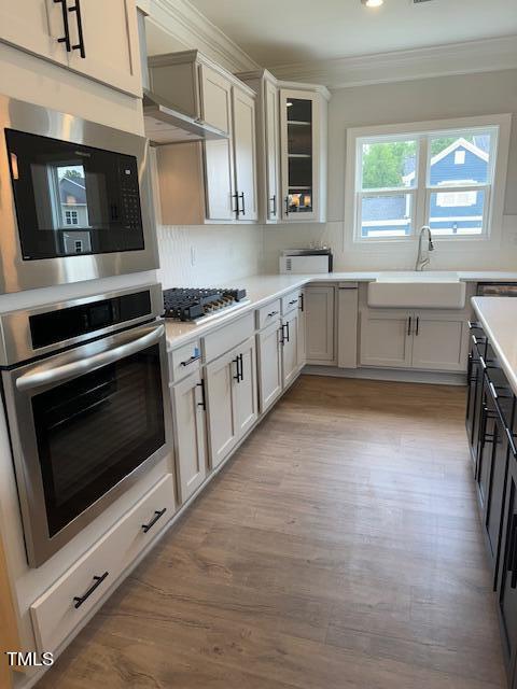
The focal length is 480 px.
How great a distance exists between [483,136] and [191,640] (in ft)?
14.3

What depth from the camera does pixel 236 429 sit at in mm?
2736

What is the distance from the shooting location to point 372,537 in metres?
2.12

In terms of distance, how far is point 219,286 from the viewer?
3.68 meters

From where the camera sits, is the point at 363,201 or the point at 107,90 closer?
the point at 107,90

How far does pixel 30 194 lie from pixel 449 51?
4.01m

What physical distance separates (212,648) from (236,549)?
0.50 meters

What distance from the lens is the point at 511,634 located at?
1.35m

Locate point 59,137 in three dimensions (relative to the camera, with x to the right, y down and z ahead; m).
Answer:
(-0.54, -0.57, 1.31)

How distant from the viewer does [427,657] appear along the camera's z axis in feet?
4.99

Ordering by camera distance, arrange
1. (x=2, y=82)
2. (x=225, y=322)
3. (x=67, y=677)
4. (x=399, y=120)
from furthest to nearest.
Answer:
(x=399, y=120), (x=225, y=322), (x=67, y=677), (x=2, y=82)

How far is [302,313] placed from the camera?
409cm

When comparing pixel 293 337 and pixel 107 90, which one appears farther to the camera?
pixel 293 337

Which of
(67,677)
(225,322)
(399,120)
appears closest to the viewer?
(67,677)

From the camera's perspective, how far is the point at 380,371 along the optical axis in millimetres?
4262

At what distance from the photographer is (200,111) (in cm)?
271

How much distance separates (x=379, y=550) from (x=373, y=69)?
156 inches

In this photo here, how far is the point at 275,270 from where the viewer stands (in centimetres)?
478

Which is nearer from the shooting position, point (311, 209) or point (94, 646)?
point (94, 646)

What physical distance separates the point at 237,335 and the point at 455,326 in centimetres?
210

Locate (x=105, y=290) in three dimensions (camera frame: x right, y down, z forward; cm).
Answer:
(-50, -18, 155)

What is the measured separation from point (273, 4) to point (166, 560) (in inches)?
130

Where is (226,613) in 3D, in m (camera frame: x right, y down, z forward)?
(-0.11, 0.97, 1.73)
